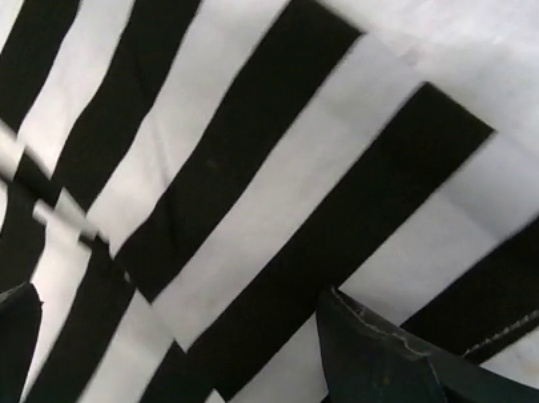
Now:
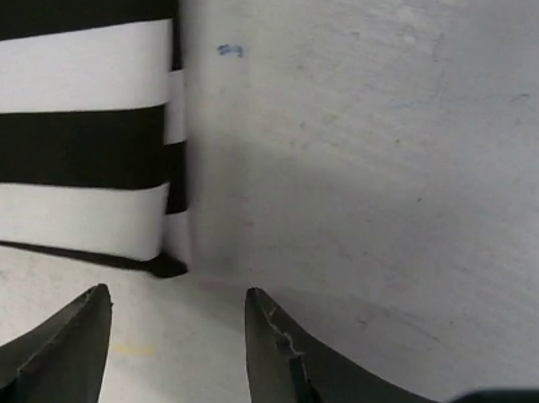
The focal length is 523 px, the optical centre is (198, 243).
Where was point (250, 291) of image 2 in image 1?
on the gripper
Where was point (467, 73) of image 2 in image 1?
out of view
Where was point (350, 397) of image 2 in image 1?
on the gripper
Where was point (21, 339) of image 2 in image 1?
on the gripper
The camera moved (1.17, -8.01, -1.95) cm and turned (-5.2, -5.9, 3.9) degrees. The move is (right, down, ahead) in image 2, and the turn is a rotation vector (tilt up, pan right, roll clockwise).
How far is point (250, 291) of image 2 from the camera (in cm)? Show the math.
In image 1: it moves with the camera, so can't triangulate
Depth by eye ≈ 14.4 cm
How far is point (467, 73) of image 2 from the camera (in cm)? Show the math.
In image 1: out of view, so can't triangulate
Depth by eye ≈ 10.7 cm
